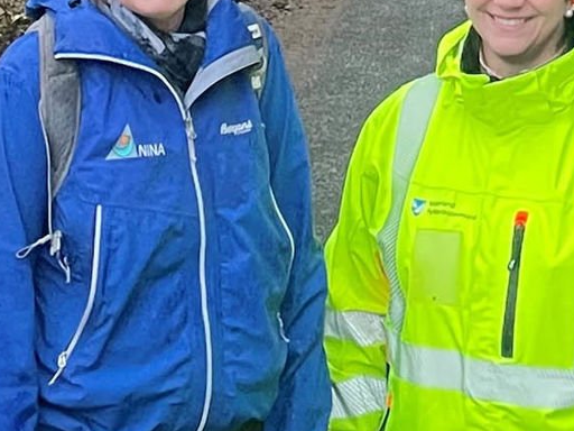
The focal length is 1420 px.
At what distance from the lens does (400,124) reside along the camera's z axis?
8.59 ft

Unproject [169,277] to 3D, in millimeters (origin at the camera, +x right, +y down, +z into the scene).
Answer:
(-199, 106, 2402)

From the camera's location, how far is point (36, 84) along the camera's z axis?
234 centimetres

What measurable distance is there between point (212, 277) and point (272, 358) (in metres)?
0.21

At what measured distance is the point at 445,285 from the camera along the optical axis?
2.50 m

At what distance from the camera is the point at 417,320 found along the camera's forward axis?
2560 millimetres

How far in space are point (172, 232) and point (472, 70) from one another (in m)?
0.61

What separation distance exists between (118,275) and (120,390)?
195 millimetres

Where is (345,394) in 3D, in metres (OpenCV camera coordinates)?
(0.11, 0.34, 2.71)

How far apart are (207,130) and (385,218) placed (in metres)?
0.39

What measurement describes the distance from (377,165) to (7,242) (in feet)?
2.37

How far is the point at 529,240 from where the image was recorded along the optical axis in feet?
7.94

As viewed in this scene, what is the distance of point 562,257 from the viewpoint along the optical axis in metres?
2.41

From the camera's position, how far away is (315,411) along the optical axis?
268 centimetres

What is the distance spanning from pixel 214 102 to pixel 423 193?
0.41 m

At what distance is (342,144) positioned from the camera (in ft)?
26.1

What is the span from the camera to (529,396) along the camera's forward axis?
2.45m

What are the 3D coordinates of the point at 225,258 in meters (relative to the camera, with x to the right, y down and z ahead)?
(-0.11, 0.07, 2.45)
